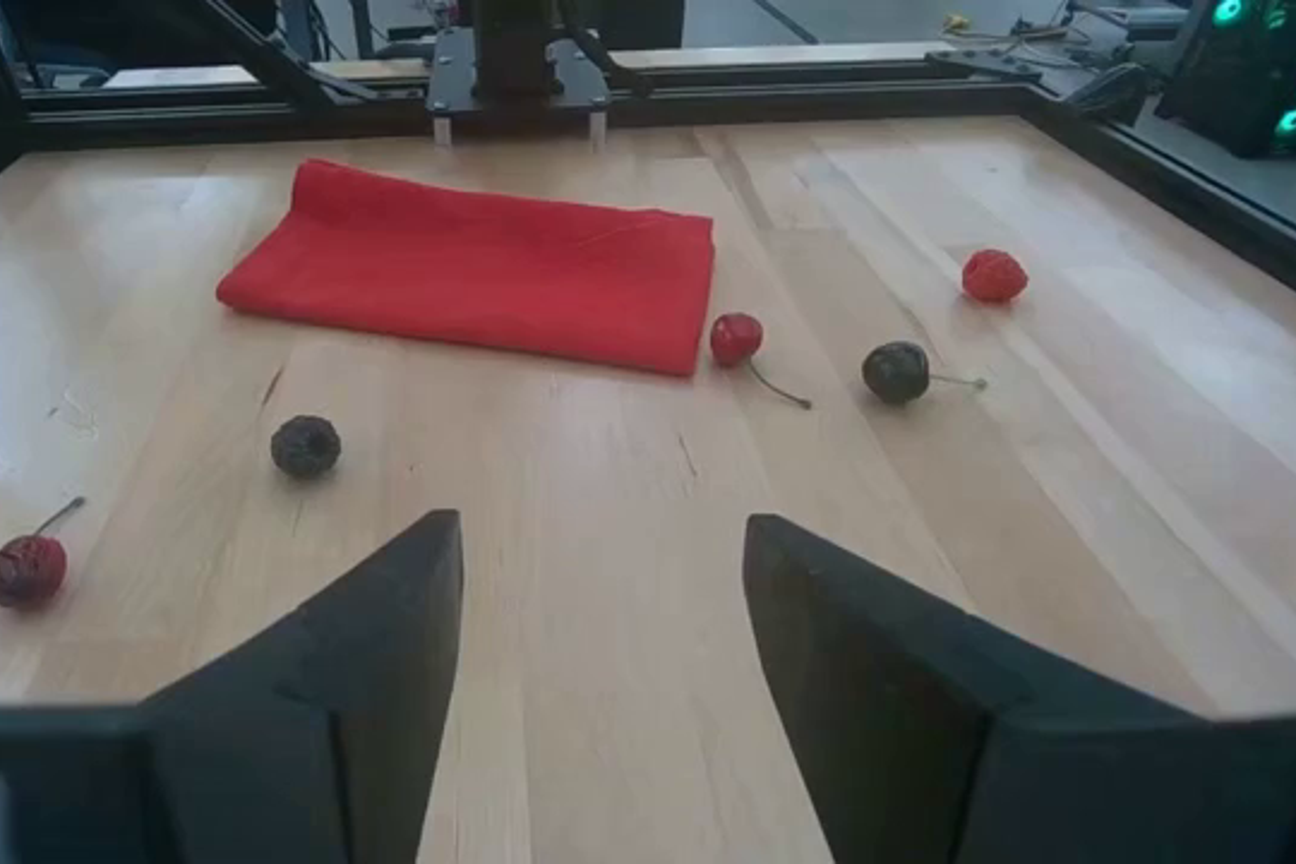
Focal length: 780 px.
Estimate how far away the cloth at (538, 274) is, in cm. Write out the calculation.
True size: about 22.5 cm
Edges: (270, 235), (707, 299)
Size in pixels = sqrt((707 - 270)^2 + (299 - 235)^2) = 442 px
Depth = focal length * true size / size in pixels = 780 * 22.5 / 442 = 39.7 cm
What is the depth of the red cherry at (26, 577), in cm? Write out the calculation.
True size: about 2.2 cm
Edges: (26, 536), (26, 606)
Size in pixels = 606 - 536 = 70 px
Depth = focal length * true size / size in pixels = 780 * 2.2 / 70 = 24.5 cm
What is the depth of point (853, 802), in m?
0.08
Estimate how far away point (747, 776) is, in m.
0.20
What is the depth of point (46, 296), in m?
0.40
